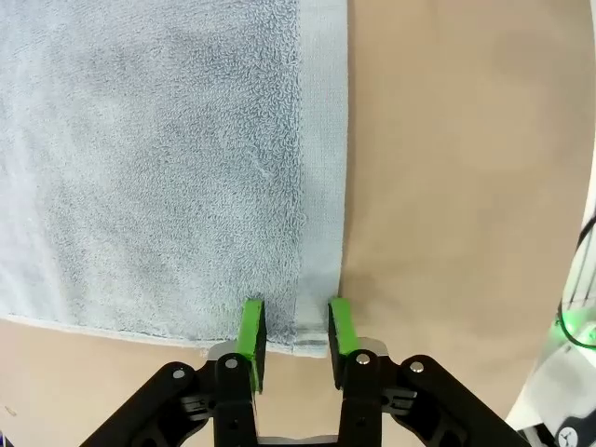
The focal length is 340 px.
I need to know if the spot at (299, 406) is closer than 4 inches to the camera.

No.

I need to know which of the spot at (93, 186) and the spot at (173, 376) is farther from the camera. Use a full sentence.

Depth comparison of the spot at (93, 186) and the spot at (173, 376): the farther is the spot at (93, 186).

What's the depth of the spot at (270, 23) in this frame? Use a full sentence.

The spot at (270, 23) appears at a camera distance of 4.5 inches.

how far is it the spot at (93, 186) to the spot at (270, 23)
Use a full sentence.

The 3D distance between the spot at (93, 186) and the spot at (270, 23) comes to 4.3 inches.

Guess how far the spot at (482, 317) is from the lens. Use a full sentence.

The distance from the camera to the spot at (482, 317) comes out to 6.3 inches.

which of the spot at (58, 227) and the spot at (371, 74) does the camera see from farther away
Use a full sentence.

Given the spot at (58, 227) and the spot at (371, 74), the farther one from the lens is the spot at (58, 227).

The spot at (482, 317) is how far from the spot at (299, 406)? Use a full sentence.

The segment joining the spot at (299, 406) and the spot at (482, 317) has a length of 4.7 inches.

